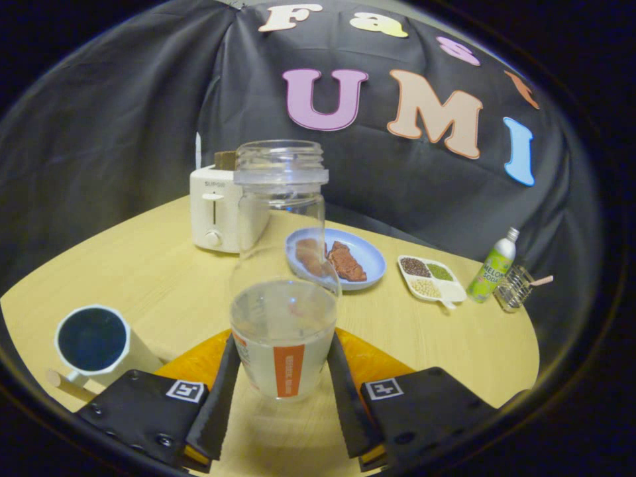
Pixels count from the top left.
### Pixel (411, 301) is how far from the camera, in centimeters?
35.1 cm.

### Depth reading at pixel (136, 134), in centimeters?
43.7 cm.

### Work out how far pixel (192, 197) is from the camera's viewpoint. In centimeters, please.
35.6 cm.

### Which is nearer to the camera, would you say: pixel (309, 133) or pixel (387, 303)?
Pixel (387, 303).

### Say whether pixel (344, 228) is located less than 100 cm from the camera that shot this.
Yes.

